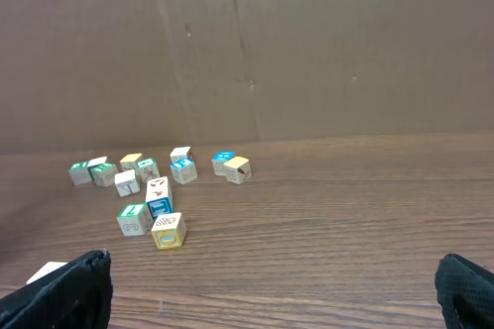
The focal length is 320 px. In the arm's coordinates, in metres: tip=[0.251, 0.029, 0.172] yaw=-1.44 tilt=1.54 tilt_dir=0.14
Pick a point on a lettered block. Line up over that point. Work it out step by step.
Lettered block: at (159, 198)
Spot straight below the gripper: below the picture
Error right in the picture ~ -0.193 m
Error up in the picture ~ 0.297 m
Picture right, in the arm's axes = (cos(yaw), sin(yaw)) = (cos(-1.44), sin(-1.44)) = (0.130, -0.991)
Picture up, in the arm's axes = (-sin(yaw), cos(yaw)) = (0.991, 0.130)
Move = error right * picture right + error up * picture up = -0.193 * (0.130, -0.991) + 0.297 * (0.991, 0.130) = (0.269, 0.230) m
Target = tip + move = (0.251, 0.029) + (0.269, 0.230) = (0.520, 0.259) m
Length of the move = sqrt(0.269**2 + 0.230**2) = 0.354 m
Lined up before moving (within 0.02 m)? 0.354 >= 0.02, so no
